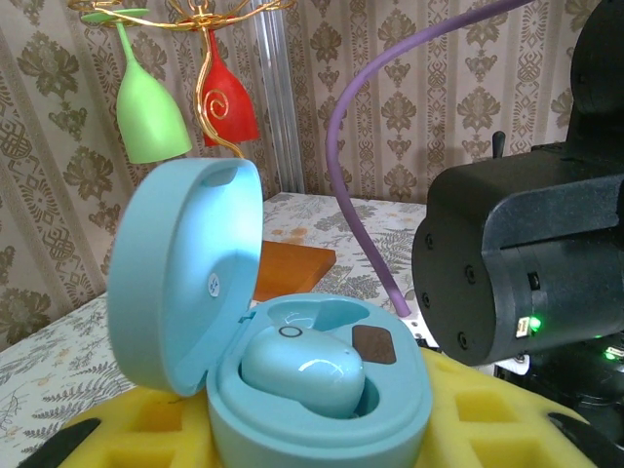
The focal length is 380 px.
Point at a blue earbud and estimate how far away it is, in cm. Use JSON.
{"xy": [302, 365], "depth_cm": 6.6}
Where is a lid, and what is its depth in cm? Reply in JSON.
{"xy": [185, 262], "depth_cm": 7.9}
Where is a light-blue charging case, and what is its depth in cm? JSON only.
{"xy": [182, 324], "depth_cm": 7.6}
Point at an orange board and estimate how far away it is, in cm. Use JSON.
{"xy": [291, 268], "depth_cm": 50.4}
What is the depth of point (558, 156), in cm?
14.2
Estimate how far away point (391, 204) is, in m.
0.716
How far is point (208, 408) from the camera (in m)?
0.066
